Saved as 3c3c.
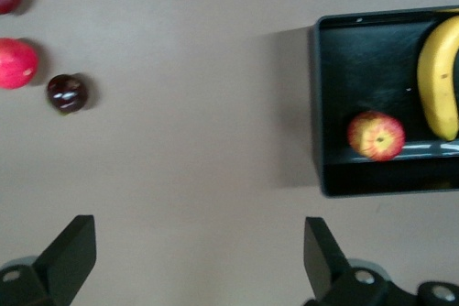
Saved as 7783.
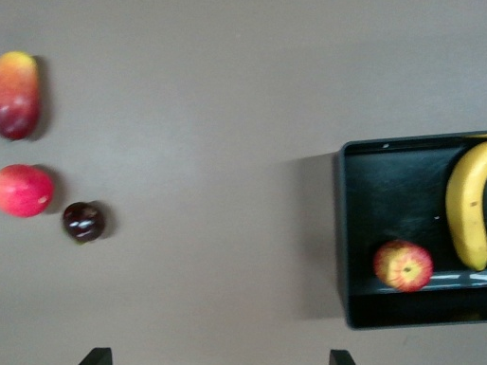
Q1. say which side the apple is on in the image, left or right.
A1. right

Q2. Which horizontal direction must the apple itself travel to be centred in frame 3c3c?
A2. left

